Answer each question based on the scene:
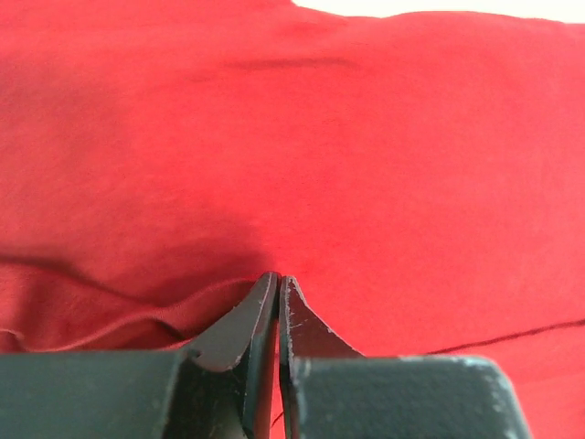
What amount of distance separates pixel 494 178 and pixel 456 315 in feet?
0.291

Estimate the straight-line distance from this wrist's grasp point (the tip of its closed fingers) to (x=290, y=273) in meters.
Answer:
0.037

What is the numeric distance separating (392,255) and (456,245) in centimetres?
4.3

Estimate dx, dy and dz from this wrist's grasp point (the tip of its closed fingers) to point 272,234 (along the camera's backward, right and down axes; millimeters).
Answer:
(-28, -4, -18)

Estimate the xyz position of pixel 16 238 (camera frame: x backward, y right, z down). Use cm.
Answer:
(-14.5, -11.6, 0.6)

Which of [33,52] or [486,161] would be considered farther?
[486,161]

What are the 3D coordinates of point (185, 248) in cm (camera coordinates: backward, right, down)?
(-16.5, -5.3, 1.2)

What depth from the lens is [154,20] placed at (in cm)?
13.5

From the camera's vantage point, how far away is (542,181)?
0.214 meters

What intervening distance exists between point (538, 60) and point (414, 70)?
76 millimetres

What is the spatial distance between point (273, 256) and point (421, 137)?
9.7 cm

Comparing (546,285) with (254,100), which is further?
(546,285)

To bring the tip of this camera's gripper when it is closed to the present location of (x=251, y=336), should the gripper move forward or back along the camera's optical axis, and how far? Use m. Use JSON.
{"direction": "back", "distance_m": 0.065}

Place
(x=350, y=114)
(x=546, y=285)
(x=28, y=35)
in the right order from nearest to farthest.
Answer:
1. (x=28, y=35)
2. (x=350, y=114)
3. (x=546, y=285)

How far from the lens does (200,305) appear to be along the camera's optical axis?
0.572ft

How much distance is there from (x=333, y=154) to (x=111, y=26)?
0.340 ft

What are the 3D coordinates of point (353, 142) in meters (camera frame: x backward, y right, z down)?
(-0.173, 0.027, -0.039)

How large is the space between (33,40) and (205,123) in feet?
0.214

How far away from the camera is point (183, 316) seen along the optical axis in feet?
0.569

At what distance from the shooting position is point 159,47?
0.138 metres

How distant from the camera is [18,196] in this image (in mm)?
141

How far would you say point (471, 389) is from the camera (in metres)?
0.032

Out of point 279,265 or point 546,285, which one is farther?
point 546,285

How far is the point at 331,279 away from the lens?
193mm

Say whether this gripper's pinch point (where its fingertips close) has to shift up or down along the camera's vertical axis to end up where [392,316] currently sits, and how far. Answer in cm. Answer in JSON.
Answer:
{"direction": "down", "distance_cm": 3.2}

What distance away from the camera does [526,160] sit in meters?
0.206

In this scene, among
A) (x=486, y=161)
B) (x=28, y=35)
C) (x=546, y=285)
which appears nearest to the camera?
(x=28, y=35)
